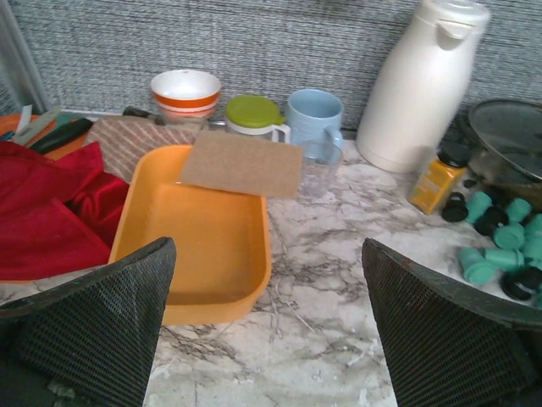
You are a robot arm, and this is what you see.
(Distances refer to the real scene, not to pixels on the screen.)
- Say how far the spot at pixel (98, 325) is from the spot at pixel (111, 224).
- 38.2cm.
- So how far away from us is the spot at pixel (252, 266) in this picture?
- 41.0cm.
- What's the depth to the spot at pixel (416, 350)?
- 9.4cm.
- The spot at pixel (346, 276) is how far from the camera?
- 42.2cm.
